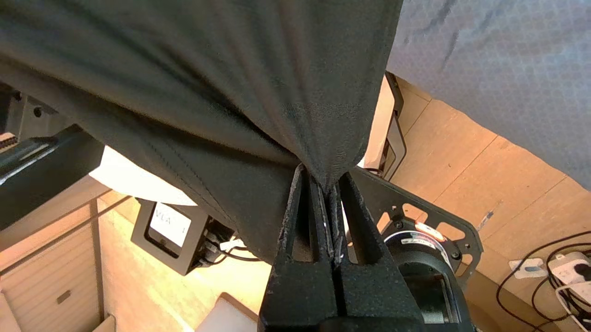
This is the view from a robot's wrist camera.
Seen from the camera, point (484, 156) lies at a depth of 115 cm.
The camera is separated from point (510, 131) by 33 cm.
The offset in depth of point (554, 256) relative to point (527, 22) is 97 cm.
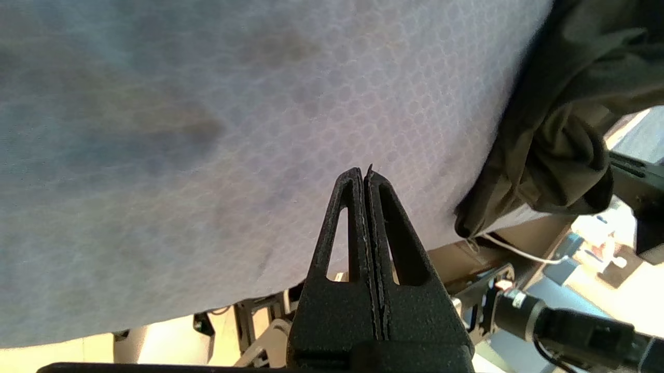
Seen from the camera, point (263, 309) lies at a depth of 72 cm.
The camera is separated from point (92, 38) by 8 cm.
The offset in depth of point (508, 239) relative to point (108, 75) is 110 cm.
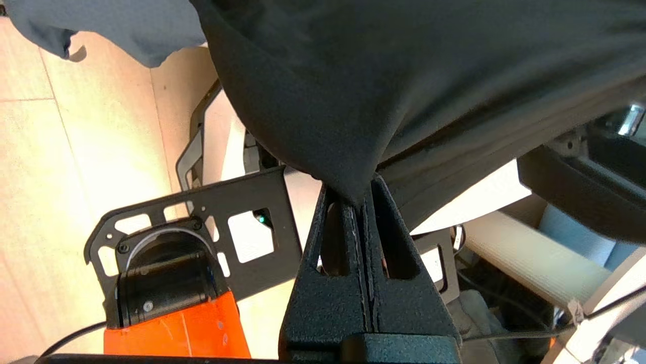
Seen from the camera, point (161, 121) lies at a depth of 91 cm.
The camera is separated from point (19, 189) by 81 cm.
The offset in depth of point (492, 232) relative to point (63, 305) is 34 cm.
